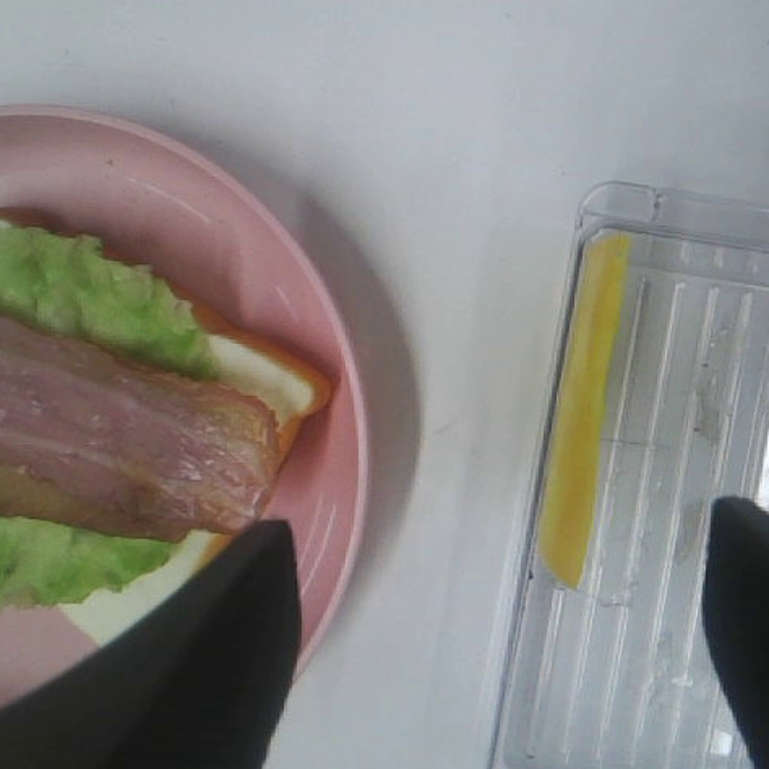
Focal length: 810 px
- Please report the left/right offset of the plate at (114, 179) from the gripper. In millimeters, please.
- 114mm left, approximately.
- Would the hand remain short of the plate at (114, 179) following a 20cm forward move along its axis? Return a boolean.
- False
